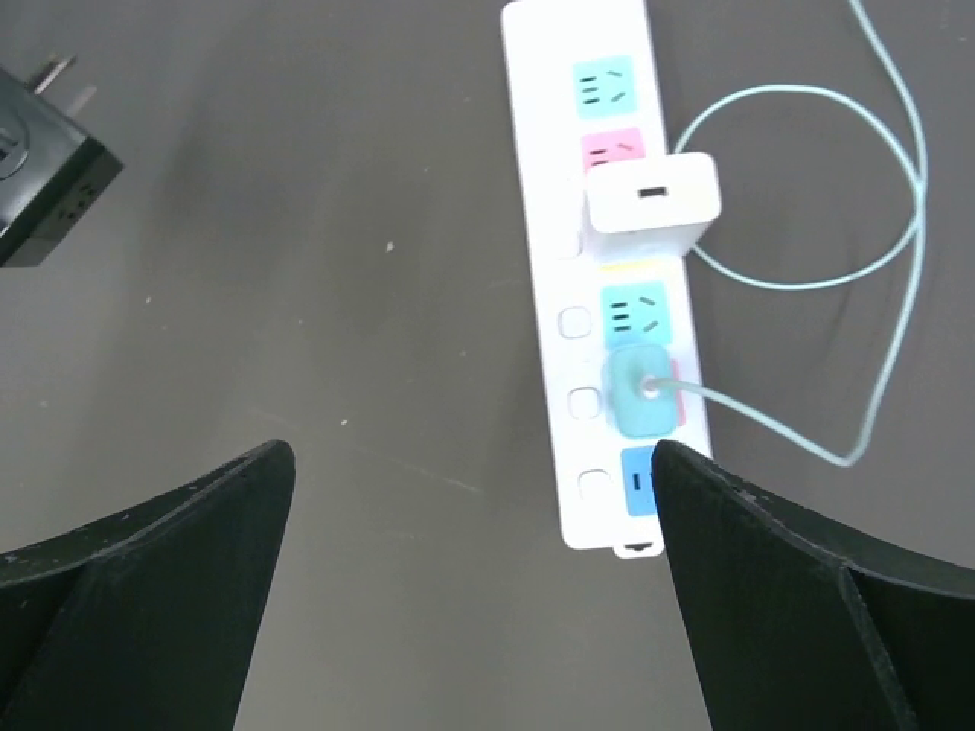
- Rotate the picture 90 degrees clockwise: which edge, top or bottom, is the black cube adapter now closer to?
- Top
- Asked to hand over the left-hand one of the two as seen in the picture, which would you give, the black cube adapter or the white power strip?
- The black cube adapter
- Which would a tape measure from the camera show a smaller reading for, the white power strip or the black cube adapter?
- The black cube adapter
